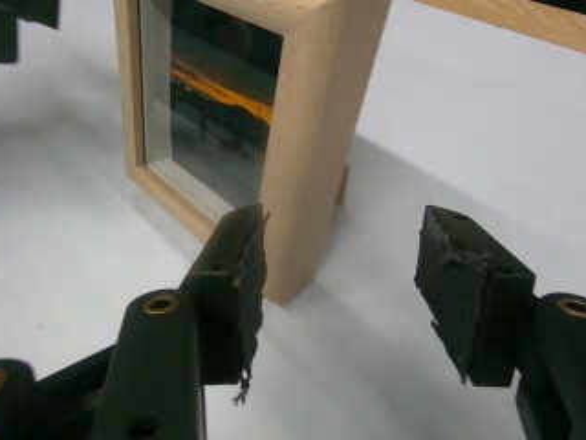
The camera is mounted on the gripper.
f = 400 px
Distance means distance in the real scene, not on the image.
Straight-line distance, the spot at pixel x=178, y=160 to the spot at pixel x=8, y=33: 3.3 inches.
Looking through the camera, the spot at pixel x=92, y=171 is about 9.8 inches away.
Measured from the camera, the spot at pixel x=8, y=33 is 6.4 inches away.
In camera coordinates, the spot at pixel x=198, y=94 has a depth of 7.1 inches.
